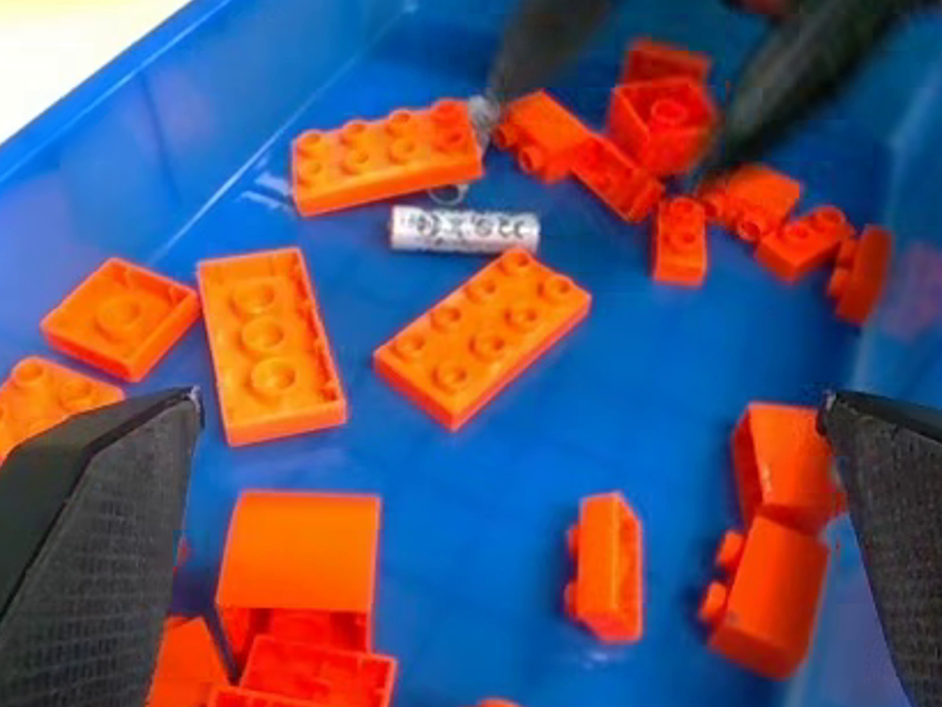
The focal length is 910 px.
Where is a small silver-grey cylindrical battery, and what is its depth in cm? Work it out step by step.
Position in the image: (443, 231)
Opposite edges: (389, 227), (537, 234)
Size in the image = √((537 − 389)² + (234 − 227)²) = 148 px
Real size ≈ 4.5 cm
Depth = focal length × real size ÷ size in the image = 910 × 4.5 ÷ 148 = 27.7 cm
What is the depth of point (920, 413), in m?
0.091
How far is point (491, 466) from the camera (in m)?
0.232
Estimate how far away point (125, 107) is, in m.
0.246
